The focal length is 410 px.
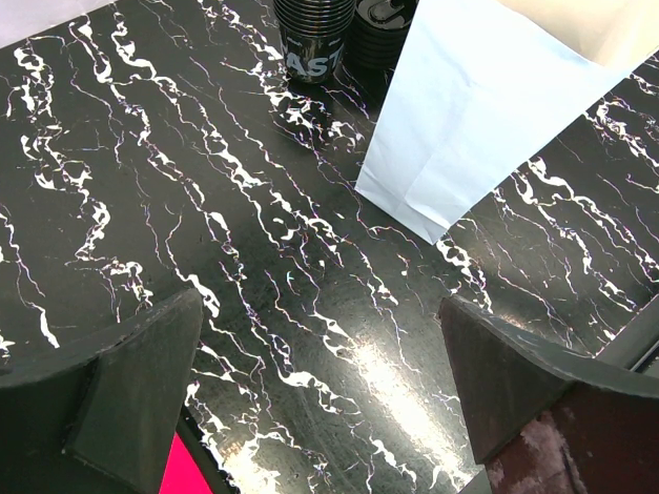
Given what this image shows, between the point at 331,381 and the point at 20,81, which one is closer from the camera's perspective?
the point at 331,381

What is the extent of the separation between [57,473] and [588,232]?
55.5cm

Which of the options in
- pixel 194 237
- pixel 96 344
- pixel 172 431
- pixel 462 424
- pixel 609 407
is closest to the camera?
pixel 609 407

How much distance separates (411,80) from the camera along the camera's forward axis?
0.31 meters

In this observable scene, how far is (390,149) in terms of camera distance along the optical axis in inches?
15.29

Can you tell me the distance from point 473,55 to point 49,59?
0.50m

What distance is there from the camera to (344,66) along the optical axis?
53.4cm

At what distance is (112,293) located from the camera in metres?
0.41

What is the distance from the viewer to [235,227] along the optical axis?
1.474 feet

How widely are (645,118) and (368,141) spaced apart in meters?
0.39

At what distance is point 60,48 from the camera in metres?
0.50

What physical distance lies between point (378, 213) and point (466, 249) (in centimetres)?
10.7

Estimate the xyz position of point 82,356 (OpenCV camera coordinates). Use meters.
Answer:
(-0.050, 0.022, 0.083)

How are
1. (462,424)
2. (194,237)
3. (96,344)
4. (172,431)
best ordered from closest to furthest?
(96,344) → (172,431) → (462,424) → (194,237)

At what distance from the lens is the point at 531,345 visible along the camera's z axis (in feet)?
0.32

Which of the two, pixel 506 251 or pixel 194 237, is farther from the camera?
pixel 506 251

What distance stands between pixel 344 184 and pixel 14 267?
35.8 centimetres

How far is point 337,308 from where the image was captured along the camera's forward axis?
0.43 meters

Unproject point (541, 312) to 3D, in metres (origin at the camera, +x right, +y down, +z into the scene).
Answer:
(0.235, 0.073, 0.451)

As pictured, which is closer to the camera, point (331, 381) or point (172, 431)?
point (172, 431)

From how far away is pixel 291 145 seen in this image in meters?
0.49

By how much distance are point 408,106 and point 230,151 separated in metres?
0.23

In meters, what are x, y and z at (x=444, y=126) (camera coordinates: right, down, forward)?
(0.089, -0.094, 0.318)
